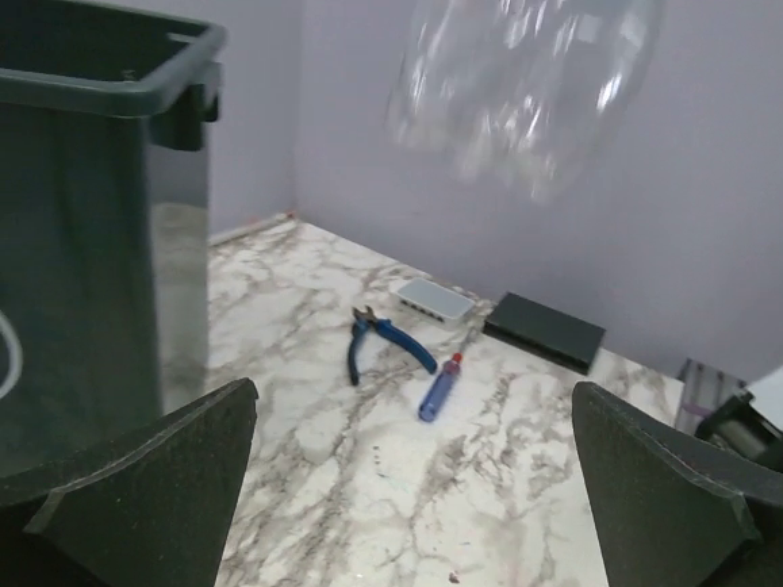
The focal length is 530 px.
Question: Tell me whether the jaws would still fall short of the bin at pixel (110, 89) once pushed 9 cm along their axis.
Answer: Yes

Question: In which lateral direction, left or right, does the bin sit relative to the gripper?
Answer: Left

